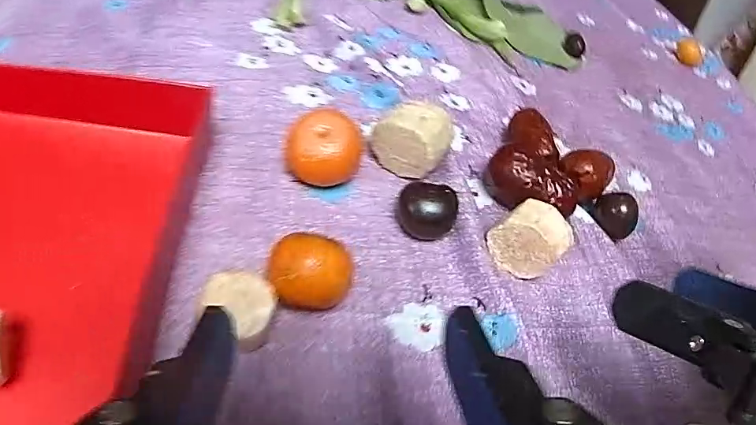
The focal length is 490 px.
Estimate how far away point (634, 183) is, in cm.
27.3
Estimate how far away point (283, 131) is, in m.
0.26
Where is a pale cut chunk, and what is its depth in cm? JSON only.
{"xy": [535, 233], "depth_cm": 19.7}
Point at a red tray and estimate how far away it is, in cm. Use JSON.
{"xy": [35, 194], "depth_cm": 19.9}
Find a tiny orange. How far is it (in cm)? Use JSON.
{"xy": [688, 51], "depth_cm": 43.1}
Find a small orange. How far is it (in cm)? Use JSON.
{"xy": [307, 269], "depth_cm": 17.0}
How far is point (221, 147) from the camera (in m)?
0.24
